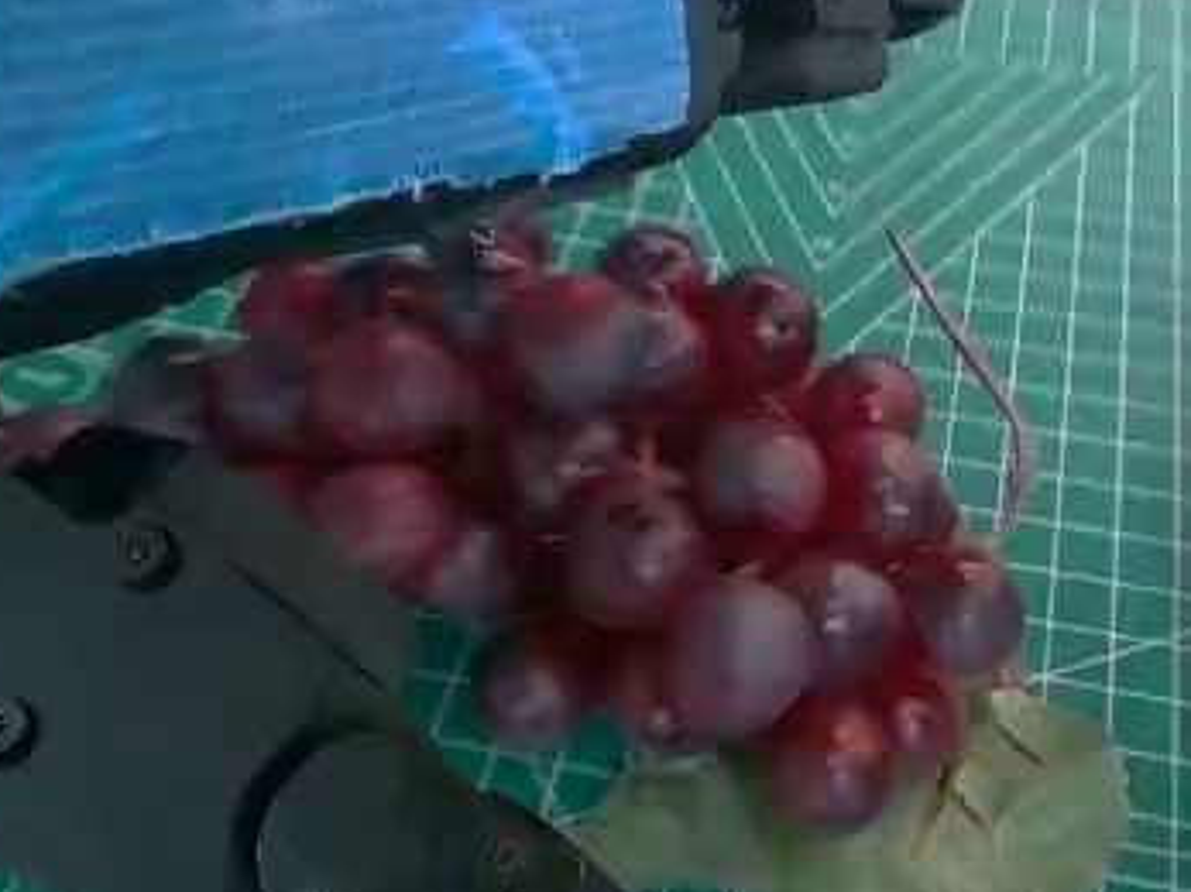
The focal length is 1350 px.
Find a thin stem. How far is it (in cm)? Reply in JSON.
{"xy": [966, 365], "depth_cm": 24.3}
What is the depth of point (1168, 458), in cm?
23.0
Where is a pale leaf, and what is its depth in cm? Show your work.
Pixel: (907, 838)
Endpoints: (698, 888), (1128, 800)
Size in the image = √((1128 − 698)² + (888 − 800)²) = 439 px
Physical size ≈ 5.4 cm
Distance = focal length × physical size / size in the image = 1350 × 5.4 / 439 = 16.6 cm
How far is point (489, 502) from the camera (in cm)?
15.8
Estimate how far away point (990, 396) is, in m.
0.238
